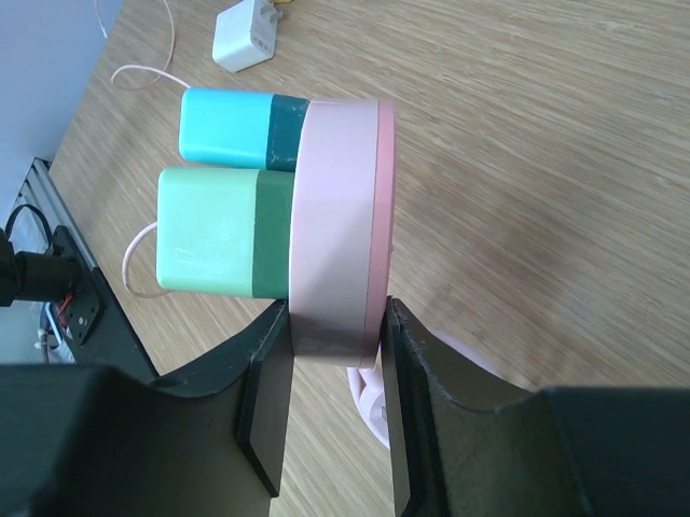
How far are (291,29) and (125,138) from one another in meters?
0.29

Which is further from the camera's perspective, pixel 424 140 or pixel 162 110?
pixel 162 110

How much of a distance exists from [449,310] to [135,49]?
0.58 metres

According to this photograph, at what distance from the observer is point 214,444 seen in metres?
0.07

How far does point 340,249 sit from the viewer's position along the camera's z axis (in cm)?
12.5

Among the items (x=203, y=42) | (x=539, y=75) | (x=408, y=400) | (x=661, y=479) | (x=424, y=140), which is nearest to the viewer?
(x=661, y=479)

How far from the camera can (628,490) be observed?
3.3 cm

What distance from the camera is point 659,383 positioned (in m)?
0.20

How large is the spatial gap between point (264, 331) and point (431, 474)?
5.6cm

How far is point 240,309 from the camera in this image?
1.242 ft

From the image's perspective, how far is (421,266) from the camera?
285mm

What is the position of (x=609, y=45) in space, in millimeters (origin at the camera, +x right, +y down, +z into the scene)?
(151, -122, 240)

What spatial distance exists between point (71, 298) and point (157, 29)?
375mm

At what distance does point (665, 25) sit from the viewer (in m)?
0.23

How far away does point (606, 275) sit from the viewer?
223 millimetres

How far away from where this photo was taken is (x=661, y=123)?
0.721 ft

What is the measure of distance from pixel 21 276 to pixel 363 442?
1.532 feet

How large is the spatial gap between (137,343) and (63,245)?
0.24 metres

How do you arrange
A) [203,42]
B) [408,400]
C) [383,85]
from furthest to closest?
1. [203,42]
2. [383,85]
3. [408,400]

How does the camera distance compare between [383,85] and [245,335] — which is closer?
[245,335]

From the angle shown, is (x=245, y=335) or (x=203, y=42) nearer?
(x=245, y=335)

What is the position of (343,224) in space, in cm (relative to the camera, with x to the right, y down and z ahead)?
(-0.1, -1.0, 12.3)

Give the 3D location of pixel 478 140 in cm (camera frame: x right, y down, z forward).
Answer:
(8.6, -7.7, 27.6)
